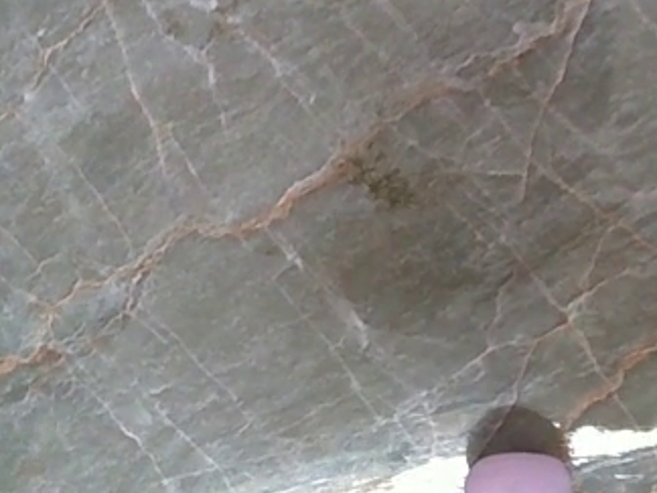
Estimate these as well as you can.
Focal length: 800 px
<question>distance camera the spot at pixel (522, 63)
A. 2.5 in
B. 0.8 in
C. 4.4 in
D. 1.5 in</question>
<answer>C</answer>
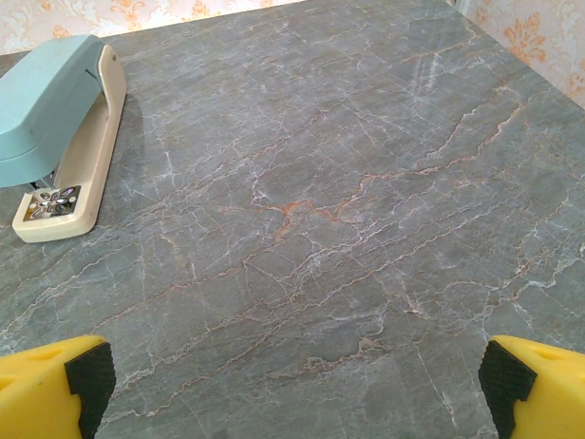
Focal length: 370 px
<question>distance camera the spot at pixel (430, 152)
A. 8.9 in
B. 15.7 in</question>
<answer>A</answer>
